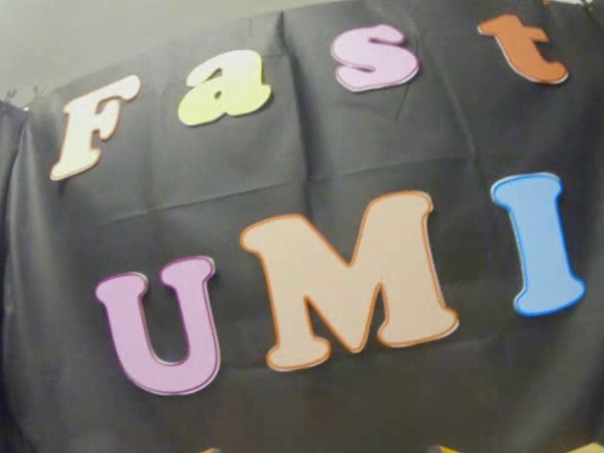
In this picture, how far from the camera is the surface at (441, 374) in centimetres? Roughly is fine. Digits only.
64

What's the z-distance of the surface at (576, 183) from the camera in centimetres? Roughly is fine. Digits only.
69

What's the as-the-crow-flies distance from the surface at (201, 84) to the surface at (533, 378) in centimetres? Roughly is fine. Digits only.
104

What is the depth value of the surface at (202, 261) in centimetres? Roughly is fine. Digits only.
76

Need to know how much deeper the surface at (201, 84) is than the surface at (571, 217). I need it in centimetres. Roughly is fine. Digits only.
23

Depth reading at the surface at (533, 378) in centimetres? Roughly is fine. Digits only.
61

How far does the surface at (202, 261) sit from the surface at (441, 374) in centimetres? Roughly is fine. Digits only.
51

